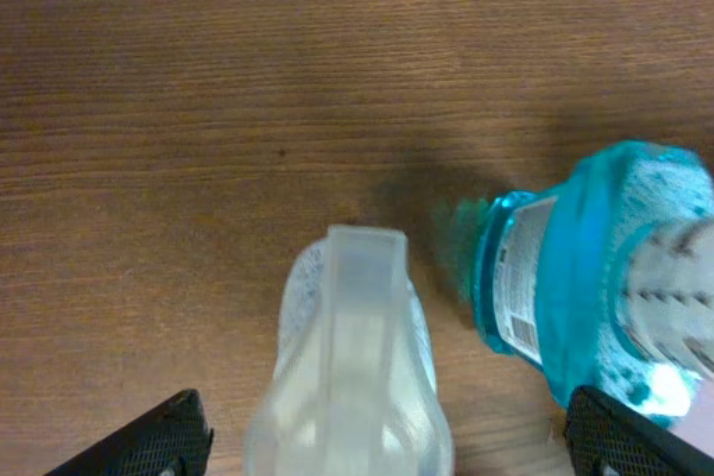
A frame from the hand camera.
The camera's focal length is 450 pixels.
I want to touch the mouthwash bottle @ (646,292). How should I move, in my own frame? In m, please.
right: 0.052 m; up: 0.025 m; forward: 0.008 m
